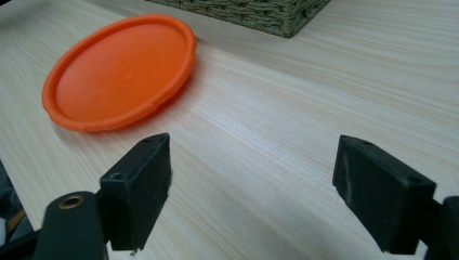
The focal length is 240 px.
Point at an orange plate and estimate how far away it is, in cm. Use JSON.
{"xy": [123, 70], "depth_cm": 23.9}
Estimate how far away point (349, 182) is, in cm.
8.8
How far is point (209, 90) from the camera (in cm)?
20.2
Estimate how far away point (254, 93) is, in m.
0.189
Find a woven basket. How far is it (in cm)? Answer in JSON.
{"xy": [277, 17], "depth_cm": 21.1}
